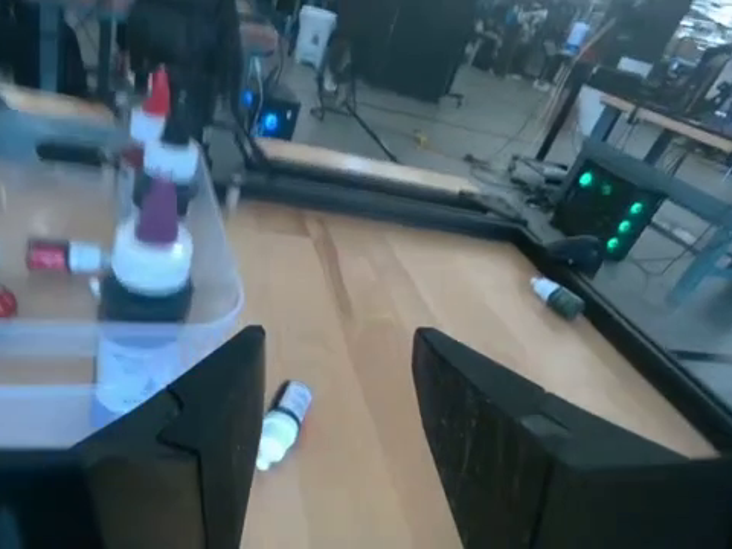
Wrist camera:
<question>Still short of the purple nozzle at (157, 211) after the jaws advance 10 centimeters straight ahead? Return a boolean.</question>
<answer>false</answer>
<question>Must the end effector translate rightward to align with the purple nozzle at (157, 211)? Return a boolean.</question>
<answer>false</answer>
